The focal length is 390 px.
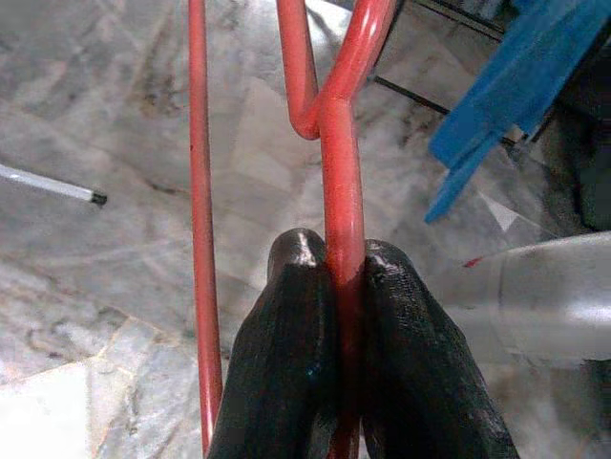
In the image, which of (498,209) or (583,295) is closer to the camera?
(583,295)

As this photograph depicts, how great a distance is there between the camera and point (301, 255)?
75 mm

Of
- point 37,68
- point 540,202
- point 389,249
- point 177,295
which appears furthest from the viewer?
point 540,202

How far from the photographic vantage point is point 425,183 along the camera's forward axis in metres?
1.077

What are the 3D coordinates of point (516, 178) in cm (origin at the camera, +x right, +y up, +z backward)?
(63.4, 15.5, -118.6)

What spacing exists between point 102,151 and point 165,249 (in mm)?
289

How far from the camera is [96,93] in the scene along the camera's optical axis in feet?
3.130

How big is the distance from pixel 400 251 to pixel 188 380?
708mm

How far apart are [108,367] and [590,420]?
100.8cm

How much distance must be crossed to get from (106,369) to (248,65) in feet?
2.949

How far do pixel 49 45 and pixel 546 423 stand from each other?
4.897 ft

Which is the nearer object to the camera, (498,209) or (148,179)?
(148,179)

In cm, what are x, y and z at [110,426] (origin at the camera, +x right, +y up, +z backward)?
(-32.7, -32.2, -63.0)

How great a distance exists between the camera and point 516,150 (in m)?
1.258

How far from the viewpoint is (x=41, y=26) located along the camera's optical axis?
1026 mm

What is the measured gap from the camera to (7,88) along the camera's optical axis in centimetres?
90.0

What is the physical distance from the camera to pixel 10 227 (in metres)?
0.752

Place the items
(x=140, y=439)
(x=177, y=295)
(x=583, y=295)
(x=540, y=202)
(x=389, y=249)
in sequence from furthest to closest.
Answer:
(x=540, y=202) > (x=177, y=295) > (x=140, y=439) > (x=583, y=295) > (x=389, y=249)

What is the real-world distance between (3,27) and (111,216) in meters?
0.636

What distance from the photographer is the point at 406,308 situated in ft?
0.214

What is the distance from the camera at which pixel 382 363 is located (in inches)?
2.38

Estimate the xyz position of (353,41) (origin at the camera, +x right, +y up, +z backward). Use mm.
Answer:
(9, 37, -76)
